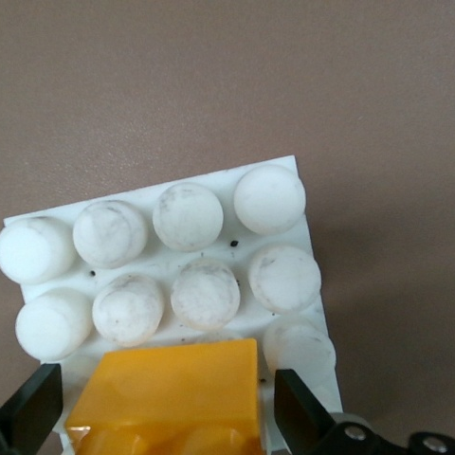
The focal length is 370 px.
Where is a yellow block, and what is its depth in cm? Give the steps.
Position in the image: (176, 400)
Edge pixels: (75, 406), (257, 396)
Size in the image = sqrt((257 - 75)^2 + (406 - 396)^2) = 182 px
Physical size: about 6.1 cm
Depth = focal length * physical size / size in the image = 370 * 6.1 / 182 = 12.4 cm
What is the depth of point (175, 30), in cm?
15.4
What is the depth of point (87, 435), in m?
0.115
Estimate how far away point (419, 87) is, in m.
0.152
